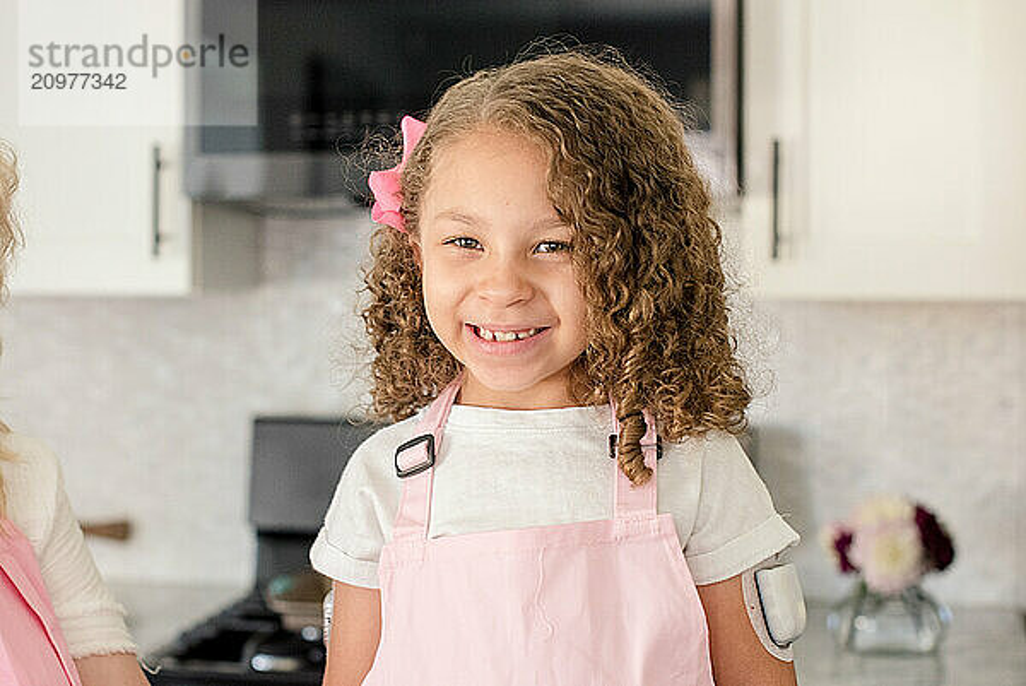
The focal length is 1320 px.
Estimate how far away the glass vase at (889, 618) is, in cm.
181.2
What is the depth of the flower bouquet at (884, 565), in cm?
180.5
